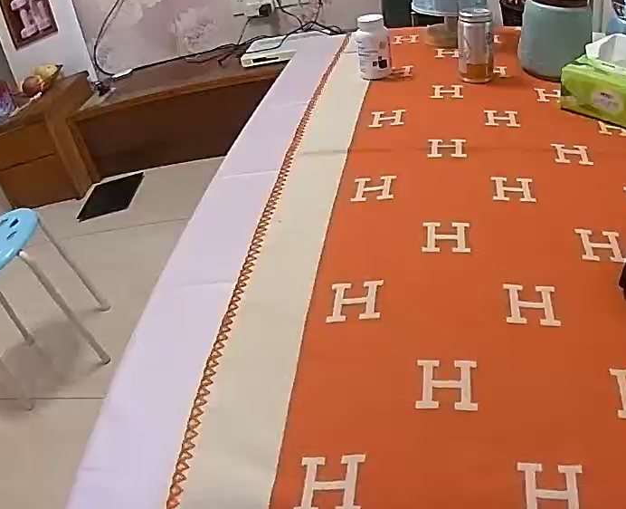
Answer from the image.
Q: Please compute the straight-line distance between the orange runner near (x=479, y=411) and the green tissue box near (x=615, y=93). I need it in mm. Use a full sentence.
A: Measured in 3D, the distance from the orange runner near (x=479, y=411) to the green tissue box near (x=615, y=93) is 491 mm.
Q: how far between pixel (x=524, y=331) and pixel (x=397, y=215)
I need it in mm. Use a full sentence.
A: A string stretched from pixel (x=524, y=331) to pixel (x=397, y=215) would measure 194 mm.
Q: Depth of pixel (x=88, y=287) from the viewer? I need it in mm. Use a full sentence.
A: Looking through the camera, pixel (x=88, y=287) is about 1735 mm away.
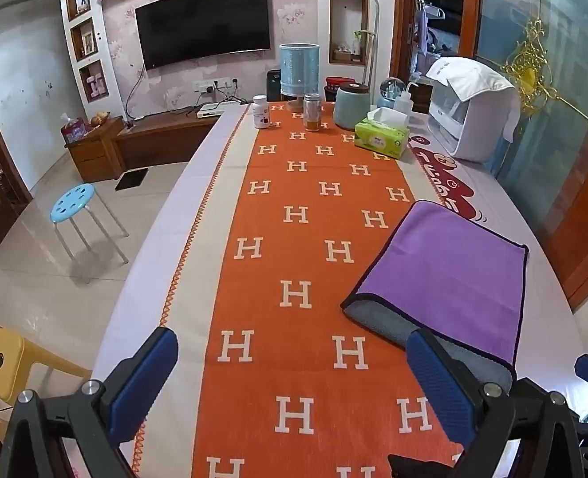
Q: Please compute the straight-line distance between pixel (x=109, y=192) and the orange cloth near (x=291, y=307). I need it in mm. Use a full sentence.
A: Measured in 3D, the distance from pixel (x=109, y=192) to the orange cloth near (x=291, y=307) is 2228 mm.
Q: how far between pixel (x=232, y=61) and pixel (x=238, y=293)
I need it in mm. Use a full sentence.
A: A string stretched from pixel (x=232, y=61) to pixel (x=238, y=293) would measure 2167 mm.
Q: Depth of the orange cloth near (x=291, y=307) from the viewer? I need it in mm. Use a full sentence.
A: Looking through the camera, the orange cloth near (x=291, y=307) is about 373 mm away.
